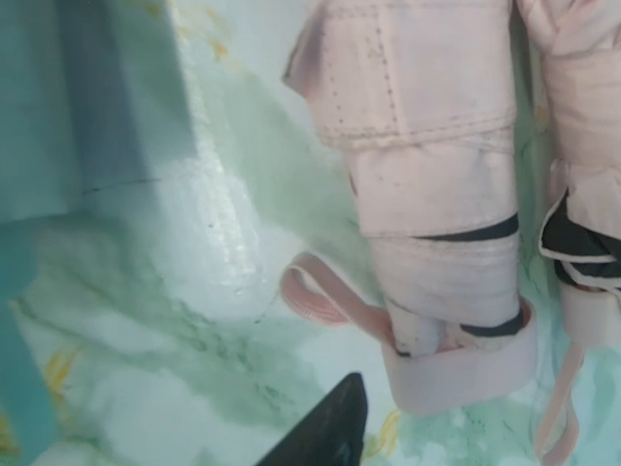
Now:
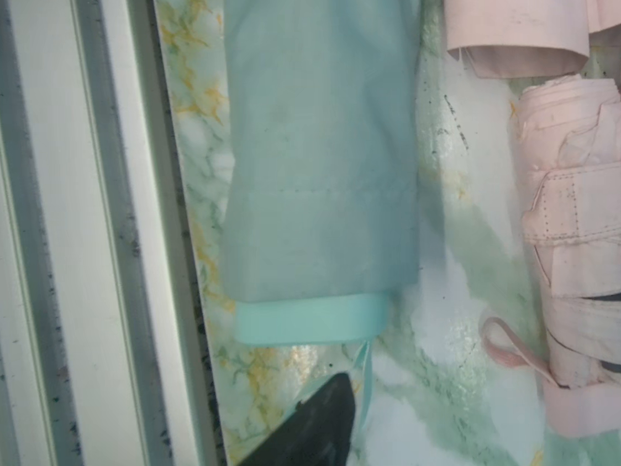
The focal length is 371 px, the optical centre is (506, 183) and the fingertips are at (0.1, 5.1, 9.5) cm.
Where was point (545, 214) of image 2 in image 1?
[334, 89]
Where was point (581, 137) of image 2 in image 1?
out of view
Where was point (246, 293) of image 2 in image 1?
out of view
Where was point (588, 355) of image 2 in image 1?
[433, 316]
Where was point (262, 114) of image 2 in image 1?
out of view
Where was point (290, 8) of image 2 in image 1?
out of view
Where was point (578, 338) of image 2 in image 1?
[415, 294]
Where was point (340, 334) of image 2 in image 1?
out of view
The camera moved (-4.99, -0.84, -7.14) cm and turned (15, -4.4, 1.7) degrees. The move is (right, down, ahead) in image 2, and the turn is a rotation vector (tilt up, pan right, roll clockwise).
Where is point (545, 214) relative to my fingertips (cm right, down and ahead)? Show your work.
Match in image 1: (334, 89)
Lens distortion: small
Corrected for the turn = (334, 89) rotated by (-15, 4.4, -1.7) degrees = (371, 194)
Disparity in x = 371 - 545 = -174 px
Pixels from centre = 371 - 506 = -135 px
Depth = (focal length · move right - pixels from centre · move ahead) / disparity = (371 · (-4.99) - (-135) · (-7.14)) / (-174) = (-1851.29 - 963.9) / (-174) = -2815.19 / (-174) = 16.2 cm
Right of the camera = (x - centre x) · depth / focal length = (545 - 506) · 16.2 / 371 = 1.7 cm
Down from the camera = (y - centre y) · depth / focal length = (214 - 183) · 16.2 / 371 = 1.4 cm
From the fingertips = (right, down, depth) - fingertips = (1.7, 1.4, 16.2) - (0.1, 5.1, 9.5) = (1.6, -3.7, 6.7) cm
Is that point where the fingertips would close? no
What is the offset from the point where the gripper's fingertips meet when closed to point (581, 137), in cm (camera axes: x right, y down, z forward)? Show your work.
Match in image 1: out of view, so can't triangulate
Depth ≈ 15.7 cm
Right of the camera = (x - centre x) · depth / focal length = (581 - 506) · 15.7 / 371 = 3.2 cm
Down from the camera = (y - centre y) · depth / focal length = (137 - 183) · 15.7 / 371 = -1.9 cm
From the fingertips = (right, down, depth) - fingertips = (3.2, -1.9, 15.7) - (0.1, 5.1, 9.5) = (3.1, -7.0, 6.2) cm
Is that point where the fingertips would close? no
